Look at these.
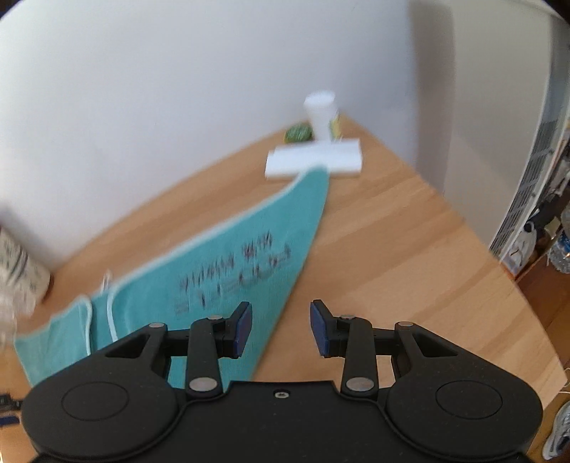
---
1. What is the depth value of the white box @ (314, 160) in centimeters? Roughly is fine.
32
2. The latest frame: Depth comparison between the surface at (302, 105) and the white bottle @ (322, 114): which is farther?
surface at (302, 105)
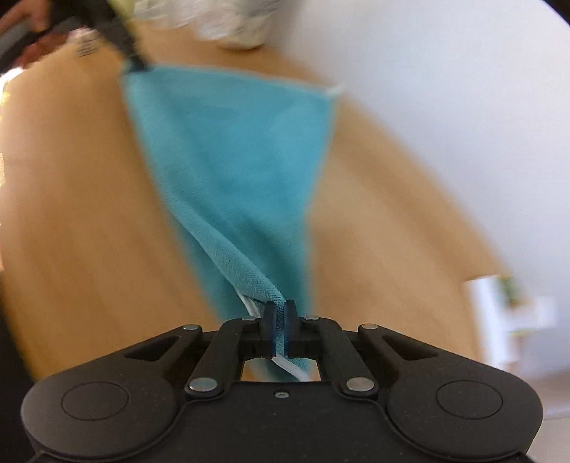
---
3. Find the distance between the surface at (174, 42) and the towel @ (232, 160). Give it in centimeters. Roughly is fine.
33
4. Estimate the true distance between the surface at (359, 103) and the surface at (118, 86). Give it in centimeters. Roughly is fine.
35
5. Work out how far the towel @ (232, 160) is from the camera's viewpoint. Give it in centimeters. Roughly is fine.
24
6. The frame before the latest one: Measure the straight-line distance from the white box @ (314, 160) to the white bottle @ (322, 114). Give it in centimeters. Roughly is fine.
6
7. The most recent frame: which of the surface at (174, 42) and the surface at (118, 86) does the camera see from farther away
surface at (174, 42)
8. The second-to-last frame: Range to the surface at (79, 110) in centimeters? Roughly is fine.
25
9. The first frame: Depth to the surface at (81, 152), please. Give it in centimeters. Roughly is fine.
29
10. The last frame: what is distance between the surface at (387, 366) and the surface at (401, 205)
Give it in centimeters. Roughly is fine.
25
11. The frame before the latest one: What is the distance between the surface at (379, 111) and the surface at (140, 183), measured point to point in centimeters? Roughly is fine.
44
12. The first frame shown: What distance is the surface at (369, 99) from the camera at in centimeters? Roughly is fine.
41
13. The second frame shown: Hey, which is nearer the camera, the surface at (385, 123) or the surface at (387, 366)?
surface at (387, 366)
